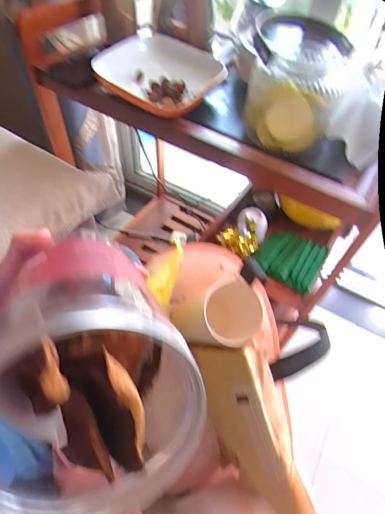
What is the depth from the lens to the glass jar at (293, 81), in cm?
46.0
